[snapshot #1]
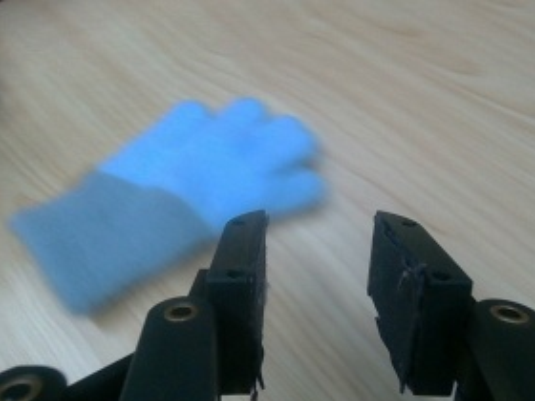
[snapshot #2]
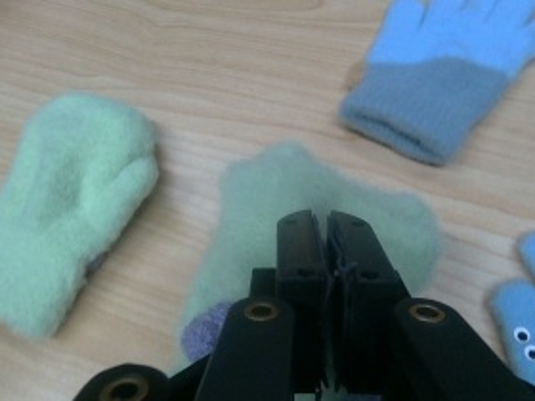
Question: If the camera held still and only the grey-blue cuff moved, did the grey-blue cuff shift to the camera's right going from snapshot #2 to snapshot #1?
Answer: No

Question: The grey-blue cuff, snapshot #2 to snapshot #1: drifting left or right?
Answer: Left

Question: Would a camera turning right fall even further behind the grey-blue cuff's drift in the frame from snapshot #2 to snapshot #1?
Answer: Yes

